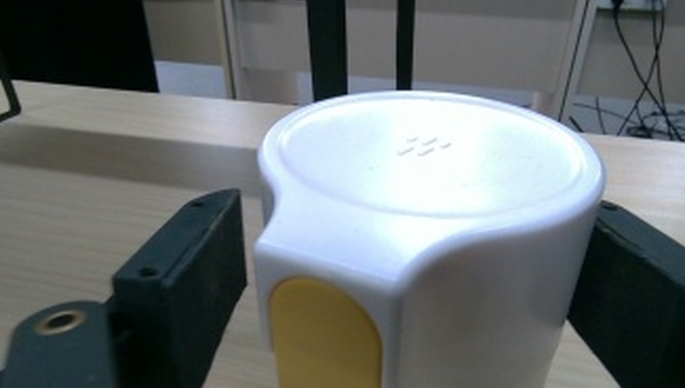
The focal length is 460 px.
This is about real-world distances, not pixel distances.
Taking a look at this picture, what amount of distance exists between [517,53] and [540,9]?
0.425 ft

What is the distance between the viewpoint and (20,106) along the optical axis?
0.421 m

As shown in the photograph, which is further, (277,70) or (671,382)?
(277,70)

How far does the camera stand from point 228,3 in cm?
141.3

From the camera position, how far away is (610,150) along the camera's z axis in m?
0.362

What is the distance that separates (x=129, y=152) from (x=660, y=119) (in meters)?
1.483

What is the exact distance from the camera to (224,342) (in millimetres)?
189

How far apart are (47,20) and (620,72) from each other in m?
1.433

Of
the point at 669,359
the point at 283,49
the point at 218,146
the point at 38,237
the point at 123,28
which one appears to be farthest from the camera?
the point at 283,49

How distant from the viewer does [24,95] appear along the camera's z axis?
452mm

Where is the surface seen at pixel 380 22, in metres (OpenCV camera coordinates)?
(0.111, -0.502, 1.330)

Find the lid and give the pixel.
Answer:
[428,161]

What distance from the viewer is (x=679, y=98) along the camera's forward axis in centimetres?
127.8

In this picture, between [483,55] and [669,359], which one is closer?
[669,359]

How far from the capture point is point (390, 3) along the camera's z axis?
50.98 inches

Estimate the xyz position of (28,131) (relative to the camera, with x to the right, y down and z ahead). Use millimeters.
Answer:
(-255, -51, 376)

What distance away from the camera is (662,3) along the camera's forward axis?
1.171 m

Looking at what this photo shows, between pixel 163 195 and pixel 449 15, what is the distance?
3.933ft
